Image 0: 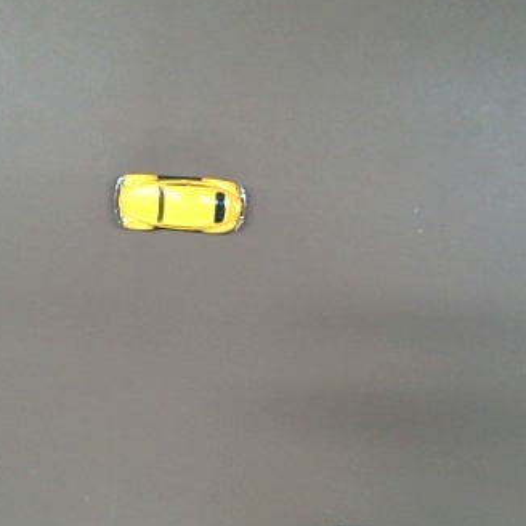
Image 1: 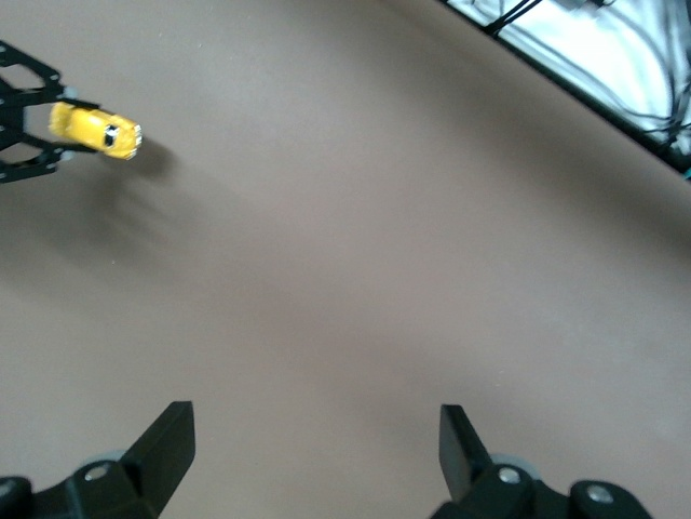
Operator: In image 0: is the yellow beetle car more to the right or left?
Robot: Left
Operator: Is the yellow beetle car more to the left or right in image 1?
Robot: Left
